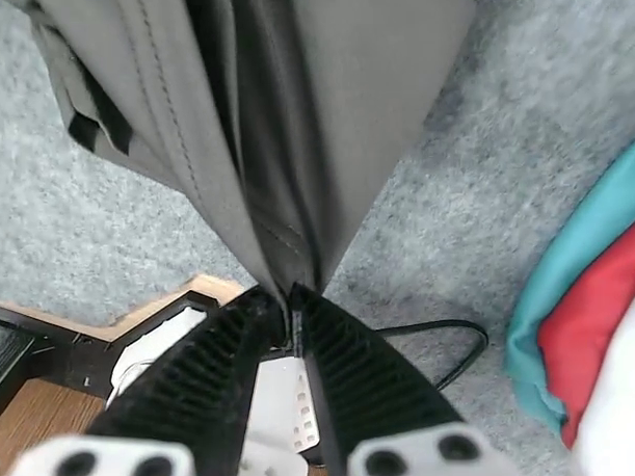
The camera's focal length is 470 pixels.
As far as I can tell, pixel [583, 303] is 167 mm from the camera.
The camera sees pixel [462, 296] at a depth of 203 mm.
The distance between the camera and pixel [371, 474] comes out to 73 mm.
